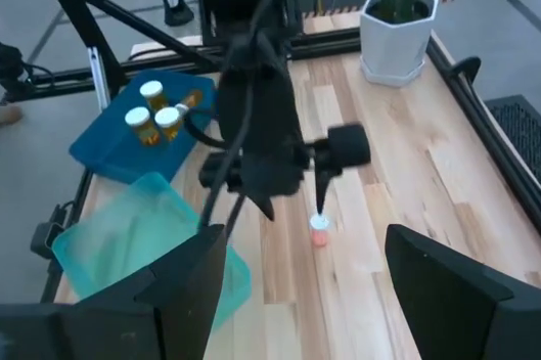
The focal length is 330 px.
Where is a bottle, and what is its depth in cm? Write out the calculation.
Pixel: (137, 118)
Opposite edges: (132, 108), (155, 143)
Apparent size = sqrt((155 - 132)^2 + (143 - 108)^2) = 42 px
True size ≈ 7.9 cm
Distance = focal length * true size / apparent size = 330 * 7.9 / 42 = 62.1 cm
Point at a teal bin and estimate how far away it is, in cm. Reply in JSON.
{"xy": [146, 222], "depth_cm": 56.6}
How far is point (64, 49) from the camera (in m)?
2.56
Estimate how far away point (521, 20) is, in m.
2.34
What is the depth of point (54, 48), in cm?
259.4
